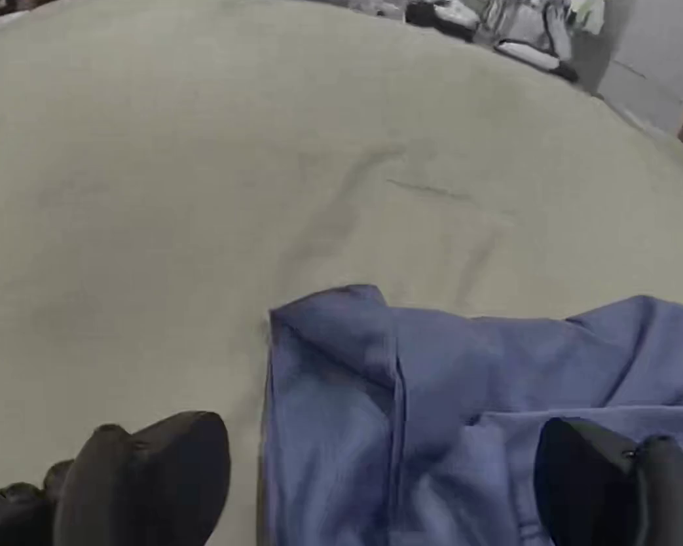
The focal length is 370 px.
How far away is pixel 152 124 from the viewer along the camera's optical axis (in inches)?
9.35

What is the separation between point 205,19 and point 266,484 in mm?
634

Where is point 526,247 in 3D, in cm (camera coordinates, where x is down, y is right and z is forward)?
(-1.5, 11.8, 21.8)

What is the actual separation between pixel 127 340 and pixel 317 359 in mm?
75

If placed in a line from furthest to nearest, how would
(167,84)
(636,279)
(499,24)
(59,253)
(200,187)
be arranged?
(499,24) > (167,84) > (636,279) > (200,187) > (59,253)

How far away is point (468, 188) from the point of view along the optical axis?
0.26 meters

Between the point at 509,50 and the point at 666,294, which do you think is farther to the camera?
the point at 509,50

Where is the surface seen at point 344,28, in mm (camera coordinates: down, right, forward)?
(-440, -5, 580)

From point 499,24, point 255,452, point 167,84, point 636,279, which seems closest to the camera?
point 255,452

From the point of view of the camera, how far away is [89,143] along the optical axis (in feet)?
0.69

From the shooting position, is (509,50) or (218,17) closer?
(218,17)

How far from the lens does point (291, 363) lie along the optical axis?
136 mm

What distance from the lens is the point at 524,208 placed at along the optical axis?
0.830 feet

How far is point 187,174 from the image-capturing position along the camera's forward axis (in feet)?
0.67

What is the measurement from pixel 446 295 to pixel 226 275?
0.10 m

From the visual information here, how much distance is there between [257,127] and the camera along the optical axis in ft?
0.84

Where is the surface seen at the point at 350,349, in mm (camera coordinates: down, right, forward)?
(27, 3, 131)

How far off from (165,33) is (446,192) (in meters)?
0.46

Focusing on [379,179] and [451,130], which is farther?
[451,130]

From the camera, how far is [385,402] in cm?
12.2

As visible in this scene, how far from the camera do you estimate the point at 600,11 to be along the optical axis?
223.8 centimetres

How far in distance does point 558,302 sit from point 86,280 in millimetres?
242

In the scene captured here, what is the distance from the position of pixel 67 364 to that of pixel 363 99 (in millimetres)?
321
